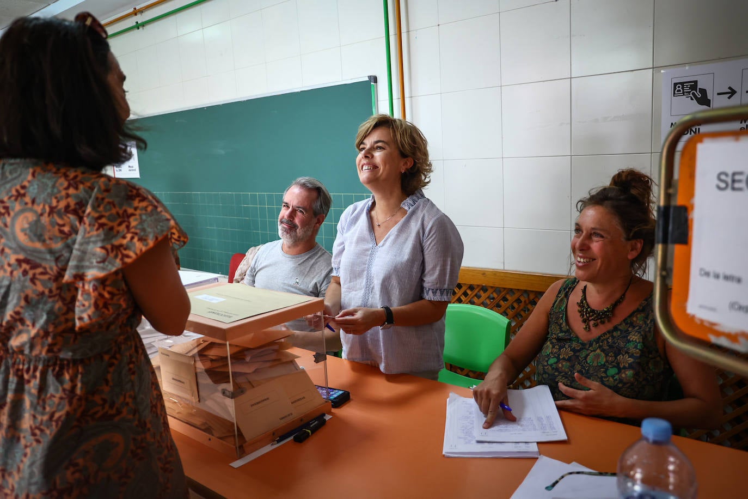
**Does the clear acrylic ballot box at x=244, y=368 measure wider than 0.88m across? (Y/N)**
N

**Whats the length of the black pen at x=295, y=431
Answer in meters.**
0.14

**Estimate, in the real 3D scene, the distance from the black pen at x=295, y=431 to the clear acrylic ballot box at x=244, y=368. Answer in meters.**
0.20

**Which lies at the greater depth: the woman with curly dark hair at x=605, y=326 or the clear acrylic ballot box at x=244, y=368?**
woman with curly dark hair

